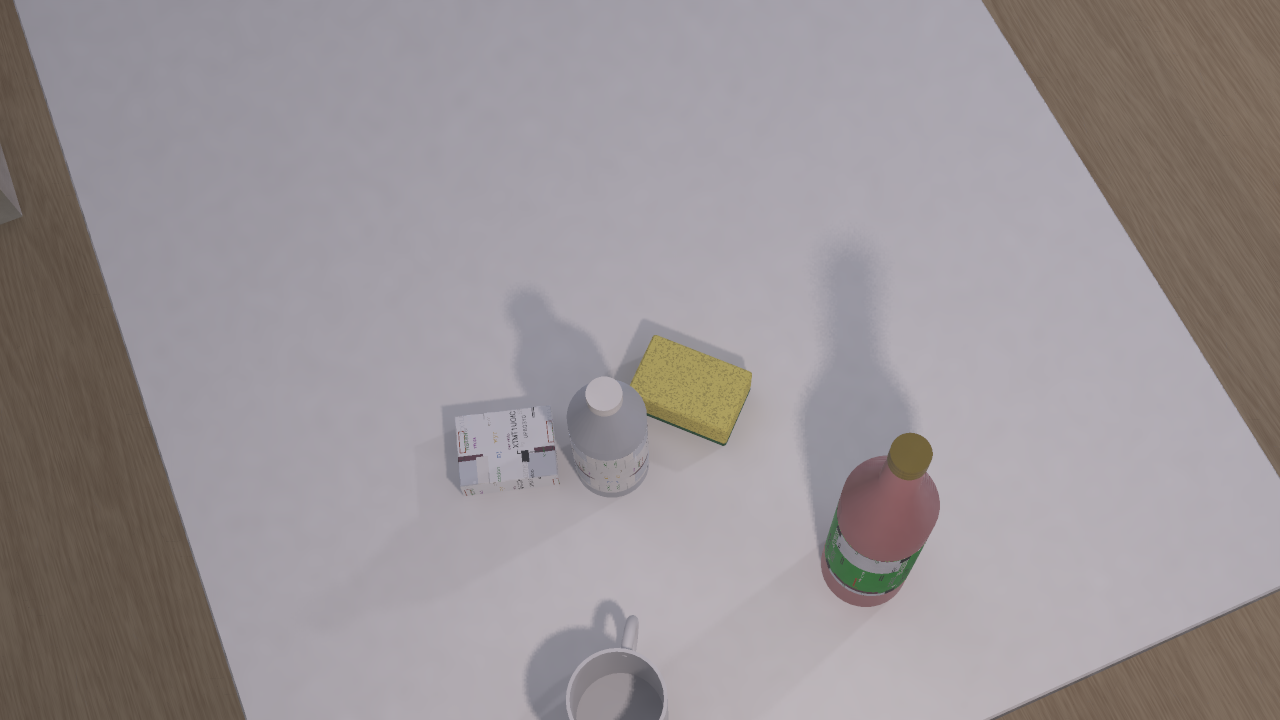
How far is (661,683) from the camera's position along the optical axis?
1.234 meters

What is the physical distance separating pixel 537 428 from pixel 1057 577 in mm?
479

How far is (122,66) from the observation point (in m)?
1.582

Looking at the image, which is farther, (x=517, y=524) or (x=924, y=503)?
(x=517, y=524)

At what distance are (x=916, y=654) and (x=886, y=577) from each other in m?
0.115

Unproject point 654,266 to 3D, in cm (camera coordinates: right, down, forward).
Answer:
(1.4, -9.0, 147.9)

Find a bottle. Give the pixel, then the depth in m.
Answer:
[881,523], 1.158 m

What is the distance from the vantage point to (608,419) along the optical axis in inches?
49.58

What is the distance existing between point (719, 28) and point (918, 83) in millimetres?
211

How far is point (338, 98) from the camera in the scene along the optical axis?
156.1cm

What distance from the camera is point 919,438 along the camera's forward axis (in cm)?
108.8

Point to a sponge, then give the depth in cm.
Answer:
(691,389), 138.7 cm

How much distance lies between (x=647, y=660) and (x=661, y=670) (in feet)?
0.302

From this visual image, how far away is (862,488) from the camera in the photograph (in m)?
1.163

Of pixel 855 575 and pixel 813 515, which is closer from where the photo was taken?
pixel 855 575

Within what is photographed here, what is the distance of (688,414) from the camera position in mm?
1378

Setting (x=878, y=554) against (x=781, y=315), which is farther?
(x=781, y=315)

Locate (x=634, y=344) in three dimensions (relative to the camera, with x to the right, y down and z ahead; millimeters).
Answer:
(-5, -15, 1448)

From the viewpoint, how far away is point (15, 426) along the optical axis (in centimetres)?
220.1
